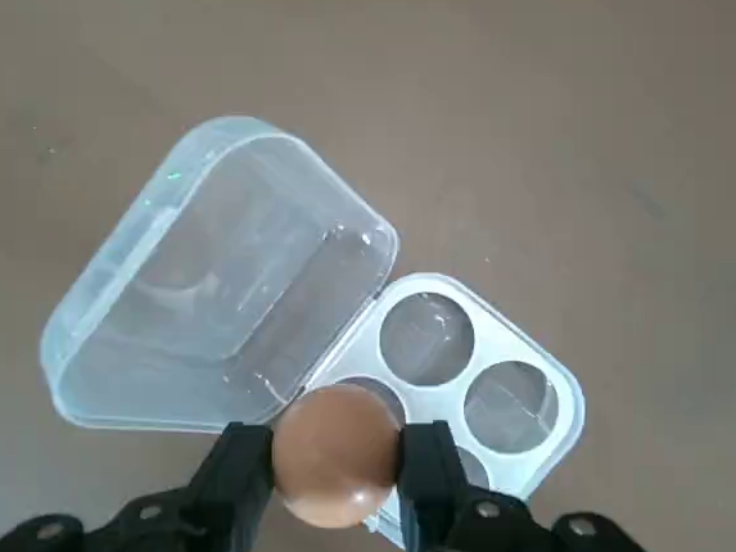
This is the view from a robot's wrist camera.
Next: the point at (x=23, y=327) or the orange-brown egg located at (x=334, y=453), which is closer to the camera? The orange-brown egg located at (x=334, y=453).
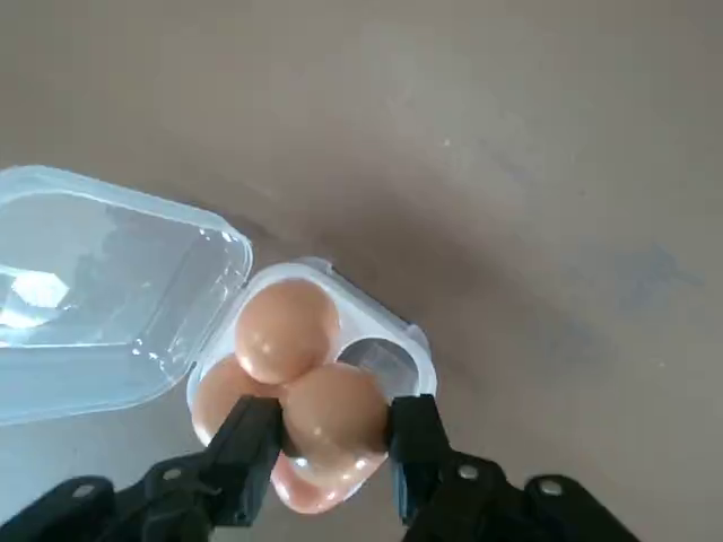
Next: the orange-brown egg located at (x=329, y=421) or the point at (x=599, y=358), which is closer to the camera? The orange-brown egg located at (x=329, y=421).
